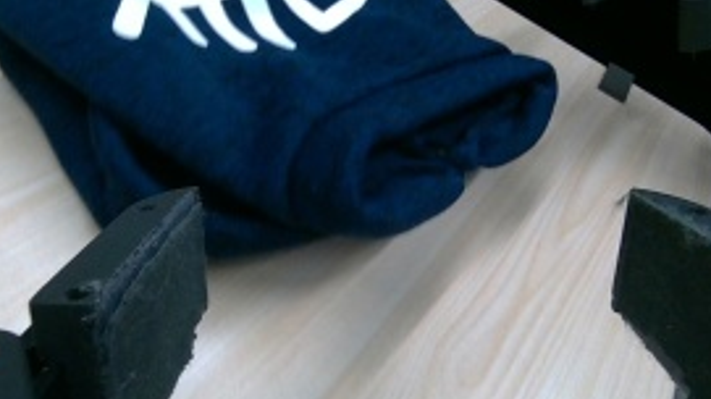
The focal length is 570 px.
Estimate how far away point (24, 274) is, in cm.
17.2
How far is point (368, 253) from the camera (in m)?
0.22
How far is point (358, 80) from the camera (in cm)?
22.2
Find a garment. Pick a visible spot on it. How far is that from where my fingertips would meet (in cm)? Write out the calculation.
Where the fingertips would meet: pixel (413, 219), depth: about 11.2 cm
Garment: pixel (276, 80), depth: about 20.4 cm
Ahead = object depth - fingertip depth = 20.4 - 11.2 = 9.2 cm
Right of the fingertips: about -4.0 cm
Down from the fingertips: about -4.4 cm
Distance = sqrt(ahead^2 + right^2 + down^2) = sqrt(9.2^2 + (-4.0)^2 + (-4.4)^2) = 11.0 cm
